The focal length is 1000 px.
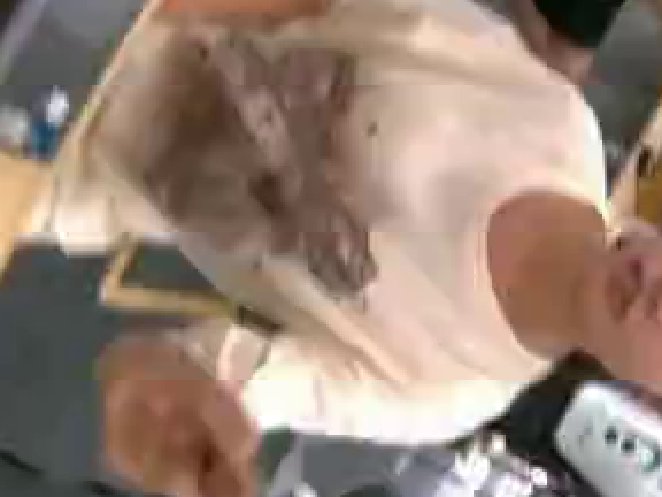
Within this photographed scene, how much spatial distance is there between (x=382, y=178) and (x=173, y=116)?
0.734ft

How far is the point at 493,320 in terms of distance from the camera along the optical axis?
925 mm

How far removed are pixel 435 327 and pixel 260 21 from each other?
353mm

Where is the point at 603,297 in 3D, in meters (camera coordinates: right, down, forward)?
(0.237, 0.042, 0.840)

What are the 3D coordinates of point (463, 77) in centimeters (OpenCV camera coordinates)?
(13.1, -16.6, 97.2)

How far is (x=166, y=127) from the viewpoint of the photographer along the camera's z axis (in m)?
1.03

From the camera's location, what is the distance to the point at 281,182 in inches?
38.76

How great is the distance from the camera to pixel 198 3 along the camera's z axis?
996 millimetres

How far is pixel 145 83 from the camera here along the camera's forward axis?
3.360 feet

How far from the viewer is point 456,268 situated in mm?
924

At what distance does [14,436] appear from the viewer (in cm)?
230.4

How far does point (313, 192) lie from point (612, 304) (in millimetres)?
307

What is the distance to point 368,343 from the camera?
0.95 metres

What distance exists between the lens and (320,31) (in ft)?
3.38

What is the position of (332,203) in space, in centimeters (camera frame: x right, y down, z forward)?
(0.5, -4.2, 96.2)
